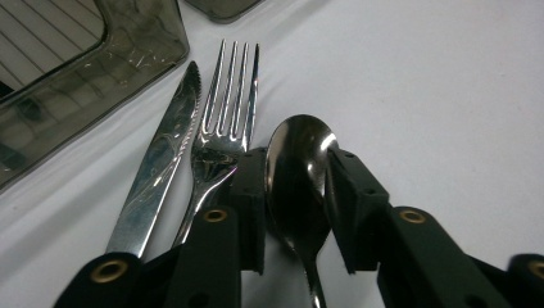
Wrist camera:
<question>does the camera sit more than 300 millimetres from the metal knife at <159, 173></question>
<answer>no</answer>
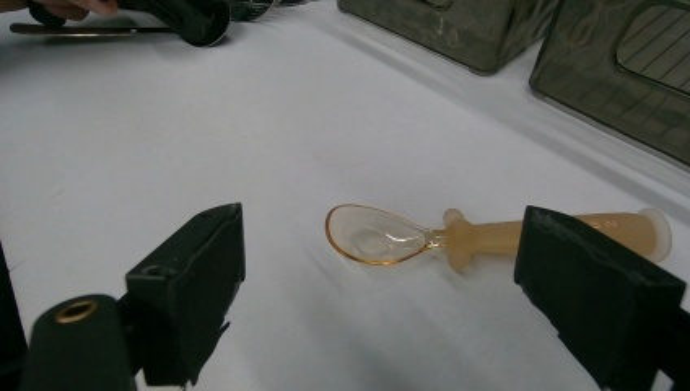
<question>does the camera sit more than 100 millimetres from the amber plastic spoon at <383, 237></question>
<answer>yes</answer>
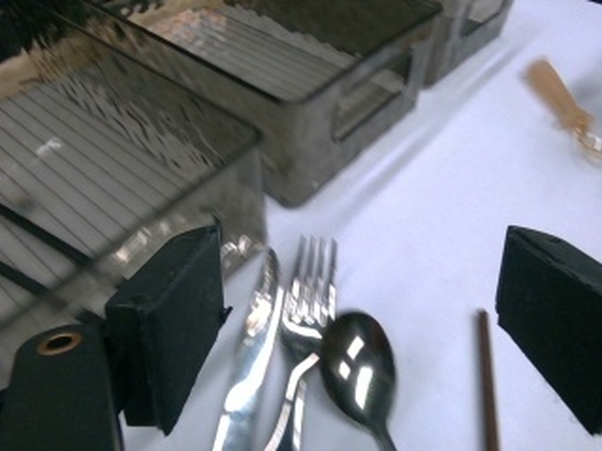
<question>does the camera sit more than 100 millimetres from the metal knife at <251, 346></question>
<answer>yes</answer>
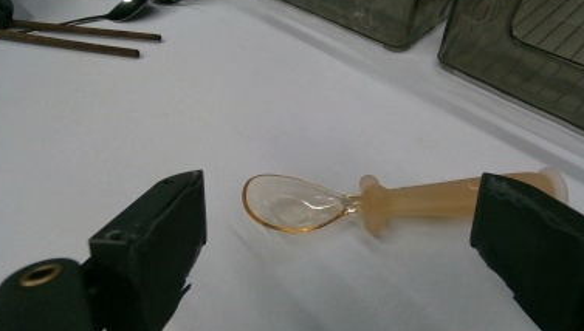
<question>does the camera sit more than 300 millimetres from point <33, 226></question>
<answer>no</answer>
